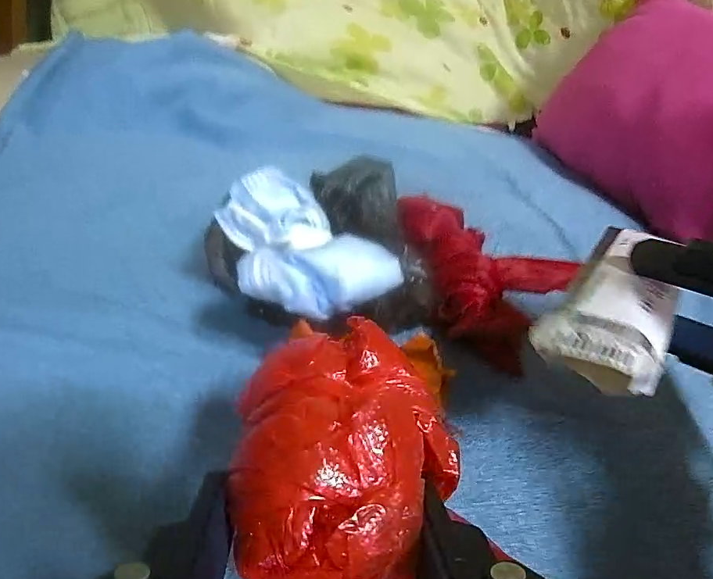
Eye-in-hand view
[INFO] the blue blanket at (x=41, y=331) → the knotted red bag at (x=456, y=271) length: 0.204 meters.
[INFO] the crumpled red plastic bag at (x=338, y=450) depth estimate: 0.093 meters.
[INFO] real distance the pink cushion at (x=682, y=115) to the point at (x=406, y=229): 0.396 meters.
